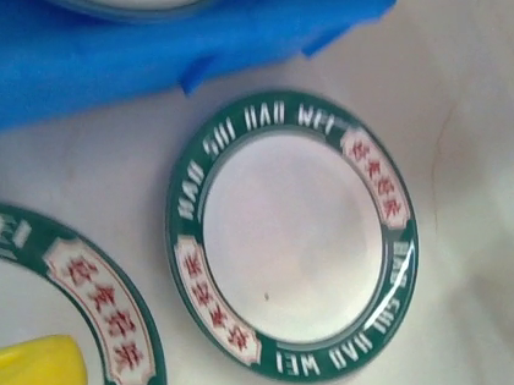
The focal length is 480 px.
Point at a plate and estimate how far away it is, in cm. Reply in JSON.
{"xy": [293, 226], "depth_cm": 30.7}
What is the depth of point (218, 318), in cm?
25.4
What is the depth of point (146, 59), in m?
0.183
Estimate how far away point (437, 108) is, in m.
0.421
